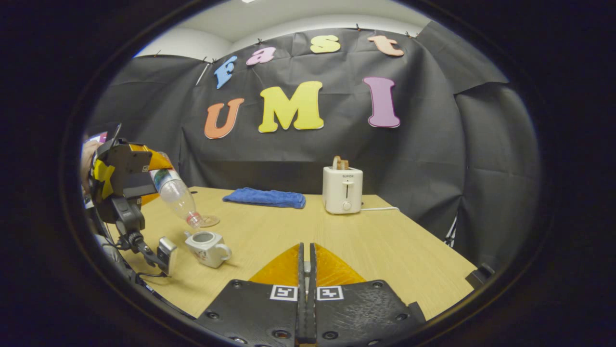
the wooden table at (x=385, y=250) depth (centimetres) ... 26.7
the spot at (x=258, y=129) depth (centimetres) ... 77.9
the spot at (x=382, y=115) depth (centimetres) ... 58.7
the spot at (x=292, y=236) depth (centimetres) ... 36.3
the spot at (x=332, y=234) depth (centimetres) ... 36.9
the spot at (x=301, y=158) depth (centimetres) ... 74.3
